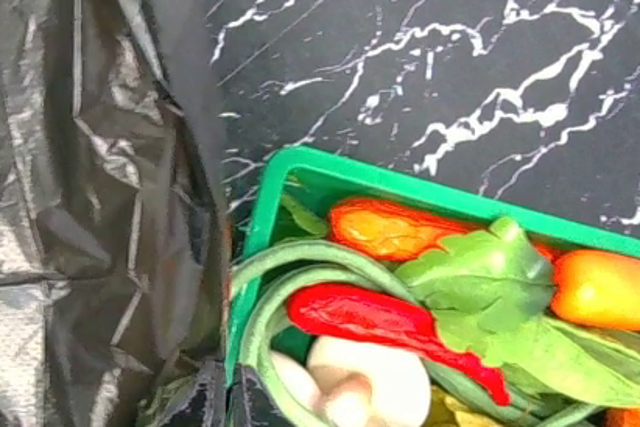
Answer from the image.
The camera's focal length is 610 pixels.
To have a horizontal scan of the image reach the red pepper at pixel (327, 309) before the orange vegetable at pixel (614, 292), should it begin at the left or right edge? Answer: left
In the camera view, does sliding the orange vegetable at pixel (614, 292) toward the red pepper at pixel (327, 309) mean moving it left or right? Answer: left
